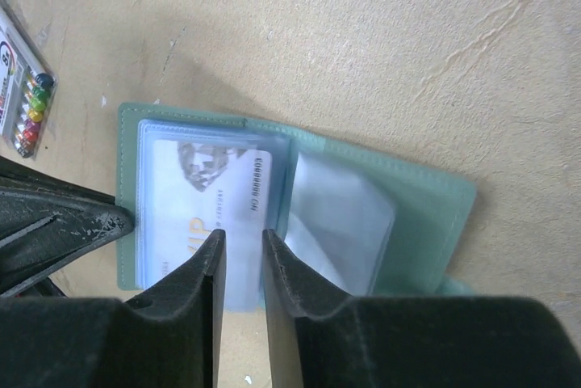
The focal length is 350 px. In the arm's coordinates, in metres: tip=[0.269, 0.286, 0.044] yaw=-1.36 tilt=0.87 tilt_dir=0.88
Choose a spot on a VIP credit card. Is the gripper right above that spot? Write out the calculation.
VIP credit card: at (211, 179)
Going straight down, the gripper lands at: (269, 223)
Gap right in the picture ≈ -0.021 m
Gap up in the picture ≈ 0.022 m
Picture right, in the arm's axes = (cos(yaw), sin(yaw)) = (cos(-1.36), sin(-1.36)) = (0.209, -0.978)
Picture up, in the arm's axes = (-sin(yaw), cos(yaw)) = (0.978, 0.209)
Move = gap right × picture right + gap up × picture up = -0.021 × (0.209, -0.978) + 0.022 × (0.978, 0.209) = (0.017, 0.025) m
New position = tip + move = (0.269, 0.286) + (0.017, 0.025) = (0.286, 0.311) m
Distance to move = √(0.017² + 0.025²) = 0.030 m
Lined up (within 0.02 m)? 0.030 ≥ 0.02, so no
